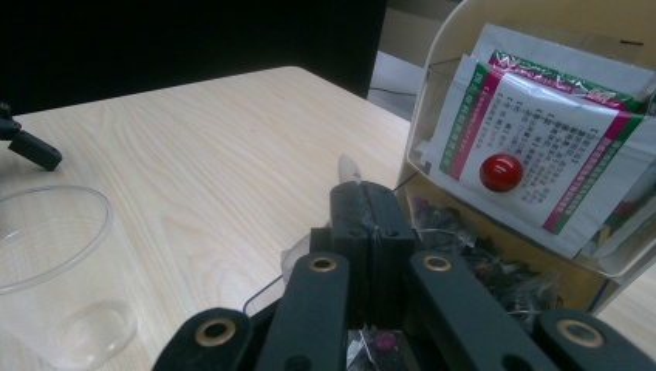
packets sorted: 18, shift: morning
Could you estimate how far the red knob @ (500, 170) is from the camera, in centimetres? Round it. Leave out the unit. Answer: 15
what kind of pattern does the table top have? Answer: a light wood grain
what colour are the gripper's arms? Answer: they're black.
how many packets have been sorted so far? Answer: 18 packets
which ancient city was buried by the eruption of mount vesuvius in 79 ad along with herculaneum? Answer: it was pompeii.
Please tell me the depth of the surface at (183, 96) as seen from the camera. [centimetres] Round it. Leave out the unit. Answer: 49
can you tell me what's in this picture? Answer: a black gripper reaches over a light wood table, with a clear plastic cup on the left and a holder full of packets on the right.
